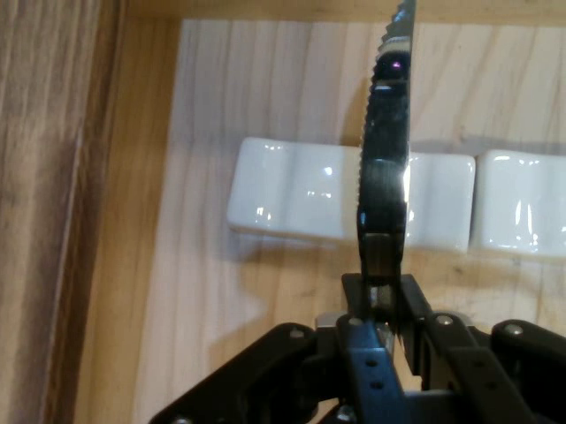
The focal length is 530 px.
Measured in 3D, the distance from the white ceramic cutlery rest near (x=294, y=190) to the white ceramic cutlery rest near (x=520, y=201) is 9.4 centimetres.
